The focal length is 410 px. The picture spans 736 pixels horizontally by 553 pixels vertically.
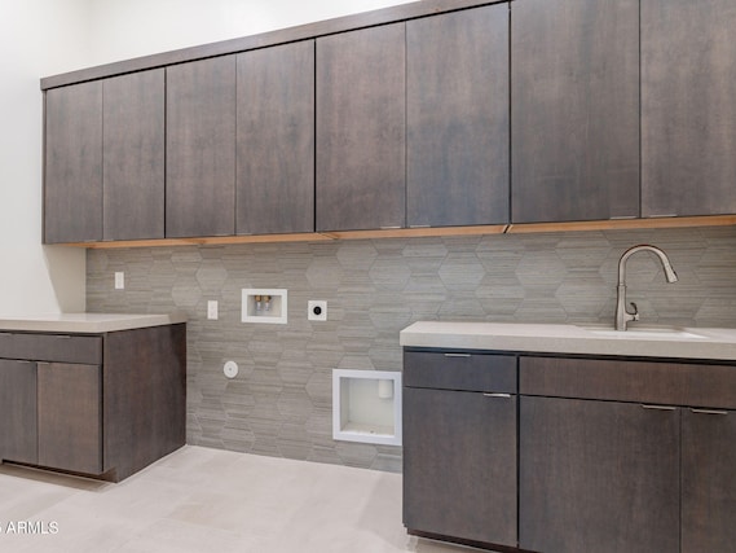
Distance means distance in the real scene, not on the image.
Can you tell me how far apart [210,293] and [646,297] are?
2450 millimetres

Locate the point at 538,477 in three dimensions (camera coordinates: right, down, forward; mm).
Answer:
(634, 743, 1484)

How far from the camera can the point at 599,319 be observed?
1965 millimetres

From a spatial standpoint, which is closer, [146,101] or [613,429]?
[613,429]

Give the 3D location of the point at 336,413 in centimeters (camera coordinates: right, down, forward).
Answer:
(-18, 80, 236)

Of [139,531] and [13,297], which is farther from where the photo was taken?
[13,297]

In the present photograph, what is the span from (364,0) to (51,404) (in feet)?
9.16

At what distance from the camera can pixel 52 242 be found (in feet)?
8.59

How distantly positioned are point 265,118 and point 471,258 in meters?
1.31

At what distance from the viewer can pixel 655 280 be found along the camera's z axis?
1.89 m

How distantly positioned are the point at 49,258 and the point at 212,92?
159 cm

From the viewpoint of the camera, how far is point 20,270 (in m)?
2.53

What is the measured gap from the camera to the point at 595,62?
1648 mm

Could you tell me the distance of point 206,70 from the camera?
88.5 inches

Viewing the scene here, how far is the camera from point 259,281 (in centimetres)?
252

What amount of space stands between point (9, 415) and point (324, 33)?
264 cm

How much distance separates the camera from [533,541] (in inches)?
58.7

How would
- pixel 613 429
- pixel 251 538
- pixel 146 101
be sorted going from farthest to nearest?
pixel 146 101 → pixel 251 538 → pixel 613 429

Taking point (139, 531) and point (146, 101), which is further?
point (146, 101)

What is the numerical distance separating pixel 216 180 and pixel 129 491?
1.66 metres

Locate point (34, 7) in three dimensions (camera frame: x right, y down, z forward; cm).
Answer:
(-209, -169, 260)

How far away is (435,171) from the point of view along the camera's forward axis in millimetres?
1856

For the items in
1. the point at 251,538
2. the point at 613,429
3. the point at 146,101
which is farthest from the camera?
the point at 146,101
